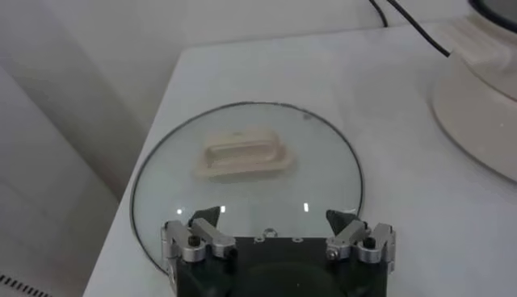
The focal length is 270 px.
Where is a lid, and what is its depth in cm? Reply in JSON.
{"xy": [277, 203], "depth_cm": 30.2}
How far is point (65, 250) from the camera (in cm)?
55.7
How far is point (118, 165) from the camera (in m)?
0.85
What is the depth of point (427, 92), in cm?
40.9
